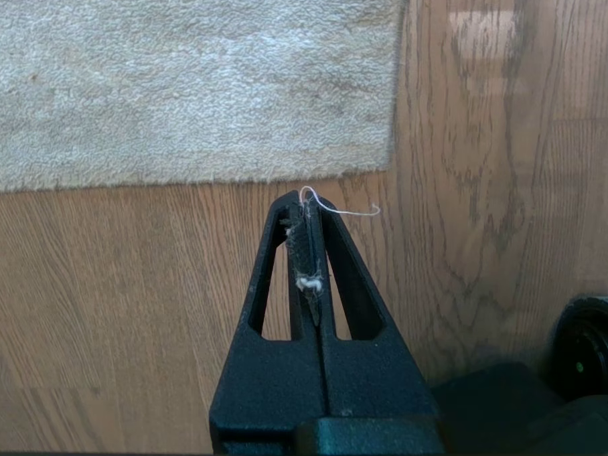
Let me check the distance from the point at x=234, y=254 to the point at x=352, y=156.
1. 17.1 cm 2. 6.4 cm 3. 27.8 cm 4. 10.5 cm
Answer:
1.
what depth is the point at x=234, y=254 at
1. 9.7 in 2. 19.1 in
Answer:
2.
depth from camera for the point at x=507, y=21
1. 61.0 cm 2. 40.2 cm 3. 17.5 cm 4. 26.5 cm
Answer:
2.
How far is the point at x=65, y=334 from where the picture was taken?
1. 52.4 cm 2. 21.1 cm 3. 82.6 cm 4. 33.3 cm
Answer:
1.
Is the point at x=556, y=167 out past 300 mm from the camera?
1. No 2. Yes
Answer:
2.
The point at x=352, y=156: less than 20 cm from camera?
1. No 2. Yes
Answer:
1.
